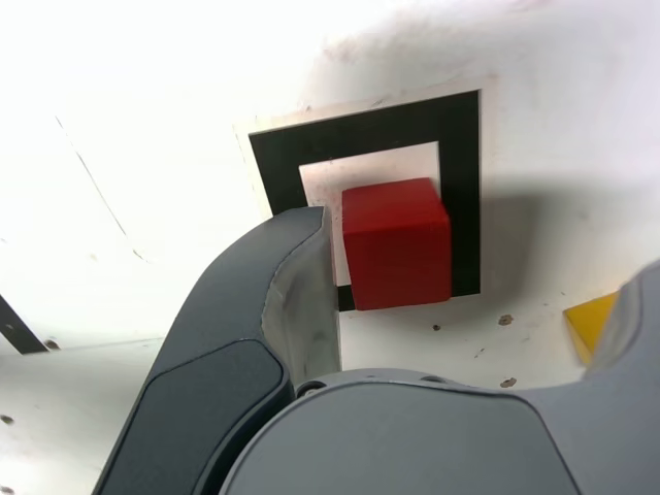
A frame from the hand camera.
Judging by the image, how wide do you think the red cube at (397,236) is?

4.0 cm

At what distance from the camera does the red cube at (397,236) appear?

15.3 cm

